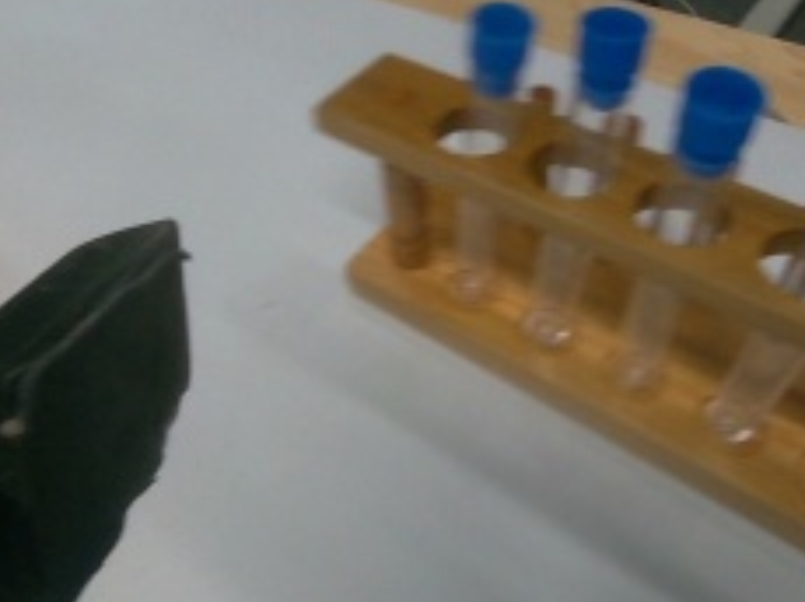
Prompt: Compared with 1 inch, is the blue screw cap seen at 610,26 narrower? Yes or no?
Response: yes

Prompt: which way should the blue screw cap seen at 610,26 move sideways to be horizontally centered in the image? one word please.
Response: left

